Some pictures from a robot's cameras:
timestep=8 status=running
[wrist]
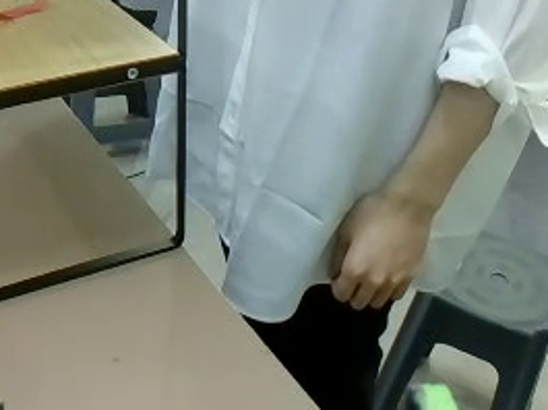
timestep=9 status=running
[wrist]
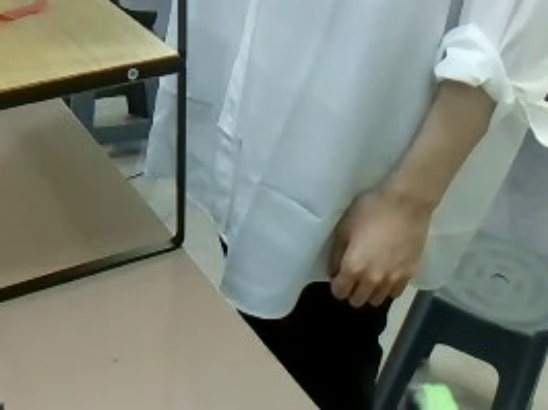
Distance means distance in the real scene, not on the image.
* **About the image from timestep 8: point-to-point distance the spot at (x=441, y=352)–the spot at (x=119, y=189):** 115cm
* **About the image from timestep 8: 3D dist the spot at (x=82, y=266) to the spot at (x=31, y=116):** 26cm
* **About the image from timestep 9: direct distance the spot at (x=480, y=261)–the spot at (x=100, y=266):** 97cm
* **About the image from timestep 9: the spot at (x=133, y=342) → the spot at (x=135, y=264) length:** 9cm
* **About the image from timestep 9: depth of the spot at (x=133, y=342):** 49cm
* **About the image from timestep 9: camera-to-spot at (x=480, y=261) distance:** 136cm
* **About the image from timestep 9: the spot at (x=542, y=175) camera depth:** 240cm
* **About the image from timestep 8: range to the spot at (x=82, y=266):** 55cm
